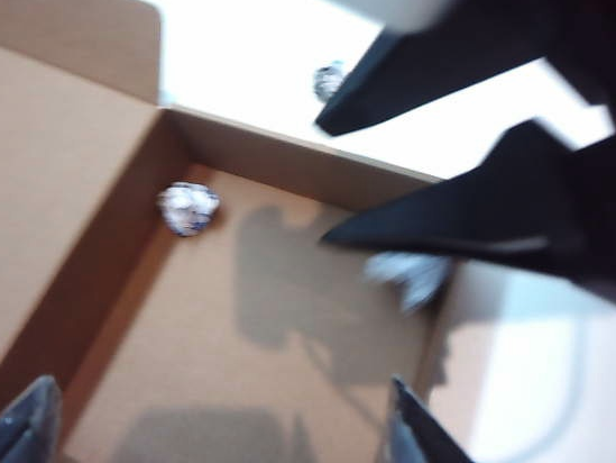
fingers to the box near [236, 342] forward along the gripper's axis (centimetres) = 15.3
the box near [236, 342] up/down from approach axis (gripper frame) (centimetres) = 13.9 down
